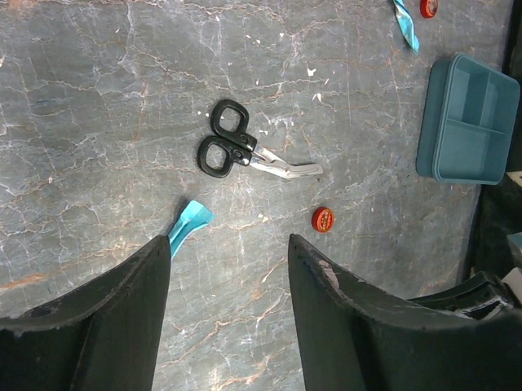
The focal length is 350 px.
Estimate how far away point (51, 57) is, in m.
0.211
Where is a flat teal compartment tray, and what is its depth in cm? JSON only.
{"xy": [468, 130], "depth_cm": 51.2}
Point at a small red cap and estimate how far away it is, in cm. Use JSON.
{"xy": [321, 218], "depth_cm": 36.0}
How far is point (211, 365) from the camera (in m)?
0.321
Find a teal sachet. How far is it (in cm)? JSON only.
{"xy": [191, 221], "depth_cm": 27.3}
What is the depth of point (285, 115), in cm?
31.8
